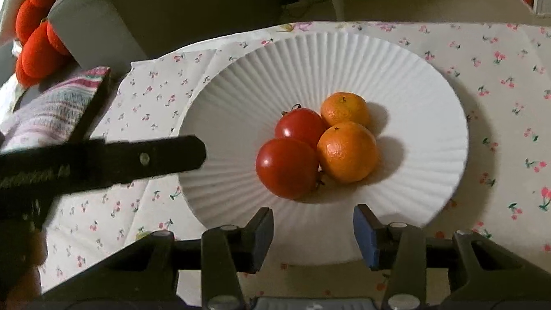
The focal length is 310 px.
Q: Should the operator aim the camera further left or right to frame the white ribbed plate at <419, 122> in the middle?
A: Right.
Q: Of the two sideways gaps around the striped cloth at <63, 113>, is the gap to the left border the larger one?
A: No.
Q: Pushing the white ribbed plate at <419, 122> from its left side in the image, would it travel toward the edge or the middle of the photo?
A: The edge.
